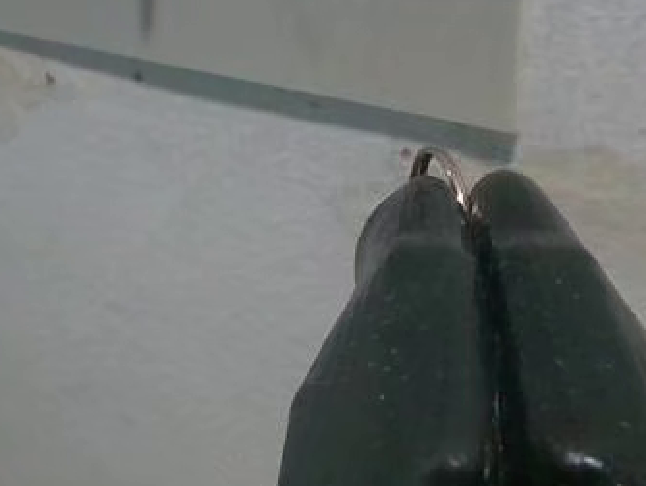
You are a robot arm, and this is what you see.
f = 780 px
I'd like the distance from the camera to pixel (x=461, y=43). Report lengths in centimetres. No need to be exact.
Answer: Depth: 21 cm.
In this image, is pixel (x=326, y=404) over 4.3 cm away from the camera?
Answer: Yes.
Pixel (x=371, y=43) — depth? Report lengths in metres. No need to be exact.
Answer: About 0.22 m from the camera.
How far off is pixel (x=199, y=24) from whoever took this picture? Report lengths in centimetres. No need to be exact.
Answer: Around 26 cm.
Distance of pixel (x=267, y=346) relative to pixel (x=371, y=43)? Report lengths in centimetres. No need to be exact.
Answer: They're about 15 cm apart.
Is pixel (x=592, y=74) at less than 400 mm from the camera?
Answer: Yes.
